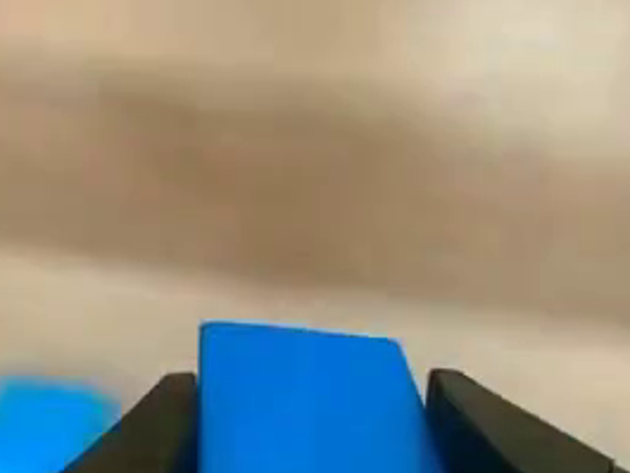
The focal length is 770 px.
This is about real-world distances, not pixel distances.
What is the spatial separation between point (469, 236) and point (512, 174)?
16mm

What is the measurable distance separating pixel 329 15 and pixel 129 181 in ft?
0.187

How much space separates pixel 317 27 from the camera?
0.164m

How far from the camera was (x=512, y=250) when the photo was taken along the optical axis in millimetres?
179

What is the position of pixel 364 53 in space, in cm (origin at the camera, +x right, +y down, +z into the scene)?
(1.0, -3.8, 16.6)

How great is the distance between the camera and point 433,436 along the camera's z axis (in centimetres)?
9.5

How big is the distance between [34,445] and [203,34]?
0.337 feet

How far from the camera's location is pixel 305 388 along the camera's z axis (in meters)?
0.095

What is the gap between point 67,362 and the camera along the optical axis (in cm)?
18.8

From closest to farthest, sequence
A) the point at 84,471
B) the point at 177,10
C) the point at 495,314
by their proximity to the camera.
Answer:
the point at 84,471
the point at 177,10
the point at 495,314

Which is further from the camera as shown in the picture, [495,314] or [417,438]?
[495,314]

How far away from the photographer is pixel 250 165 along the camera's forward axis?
17.3 cm

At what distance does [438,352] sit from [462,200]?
3.8 cm

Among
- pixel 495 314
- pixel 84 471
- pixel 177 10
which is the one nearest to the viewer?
pixel 84 471

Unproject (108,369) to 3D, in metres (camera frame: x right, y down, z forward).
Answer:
(-0.052, 0.033, 0.189)

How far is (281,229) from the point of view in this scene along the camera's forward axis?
0.584 feet

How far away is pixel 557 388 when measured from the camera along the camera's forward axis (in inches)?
7.47

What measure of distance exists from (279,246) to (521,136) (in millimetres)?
58

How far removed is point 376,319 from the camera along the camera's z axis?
0.605ft

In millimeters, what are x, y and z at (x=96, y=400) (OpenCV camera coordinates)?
(-55, 41, 188)

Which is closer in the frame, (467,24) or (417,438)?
(417,438)

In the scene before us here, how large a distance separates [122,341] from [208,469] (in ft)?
0.371
